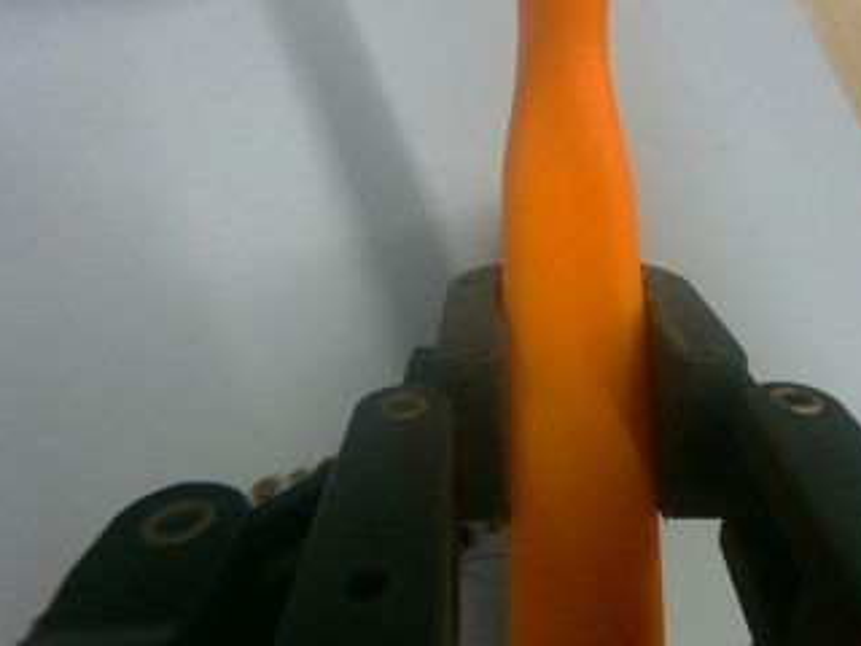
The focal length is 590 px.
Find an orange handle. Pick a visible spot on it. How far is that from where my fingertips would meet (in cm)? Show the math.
Where the fingertips would meet: pixel (567, 356), depth ≈ 11.2 cm
Orange handle: pixel (582, 547), depth ≈ 8.0 cm
Ahead = object depth - fingertip depth = 8.0 - 11.2 = -3.2 cm
Right of the fingertips ≈ 0.0 cm
Down from the fingertips ≈ 2.4 cm
Distance = sqrt(ahead^2 + right^2 + down^2) = sqrt((-3.2)^2 + 0.0^2 + 2.4^2) = 4.0 cm
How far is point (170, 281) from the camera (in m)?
0.130
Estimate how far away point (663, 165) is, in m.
0.188
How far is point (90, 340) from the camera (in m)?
0.122
